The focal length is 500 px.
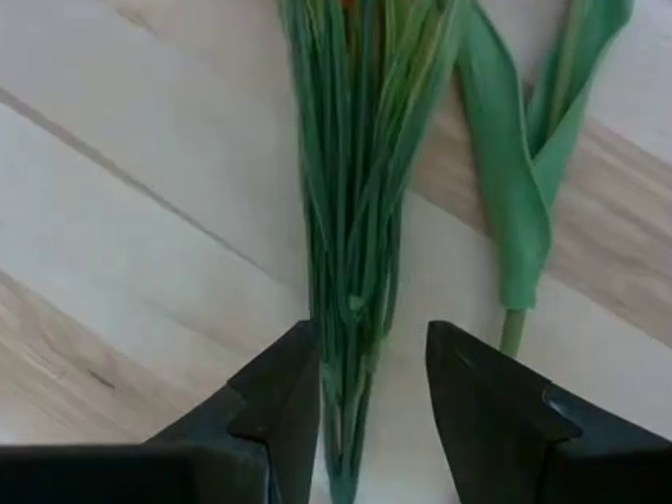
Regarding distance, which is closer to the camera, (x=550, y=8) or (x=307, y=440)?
(x=307, y=440)

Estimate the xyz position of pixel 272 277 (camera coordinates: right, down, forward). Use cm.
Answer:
(-1.9, 0.8, 15.2)

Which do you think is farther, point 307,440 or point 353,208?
point 353,208

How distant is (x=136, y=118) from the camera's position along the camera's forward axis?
159 mm

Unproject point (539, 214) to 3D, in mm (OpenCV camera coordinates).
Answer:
(58, -11, 143)

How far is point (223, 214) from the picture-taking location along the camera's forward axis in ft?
0.506

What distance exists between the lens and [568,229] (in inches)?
5.85

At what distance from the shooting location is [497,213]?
0.480ft

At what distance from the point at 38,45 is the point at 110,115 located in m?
0.036

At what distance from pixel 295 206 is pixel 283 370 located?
3.19 inches

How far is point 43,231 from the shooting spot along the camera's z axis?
0.157 m

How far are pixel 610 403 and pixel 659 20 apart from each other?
117 mm

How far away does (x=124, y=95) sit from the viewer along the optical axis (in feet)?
0.524

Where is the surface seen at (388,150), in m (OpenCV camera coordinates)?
(0.015, -0.030, 0.146)

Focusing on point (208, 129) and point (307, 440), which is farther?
point (208, 129)

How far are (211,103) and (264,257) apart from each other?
0.053m

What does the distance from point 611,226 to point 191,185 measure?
5.06 inches

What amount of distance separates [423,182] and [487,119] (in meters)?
0.026

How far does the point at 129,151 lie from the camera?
0.158m

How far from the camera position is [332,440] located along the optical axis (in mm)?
142

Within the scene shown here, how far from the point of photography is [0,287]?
0.510 ft
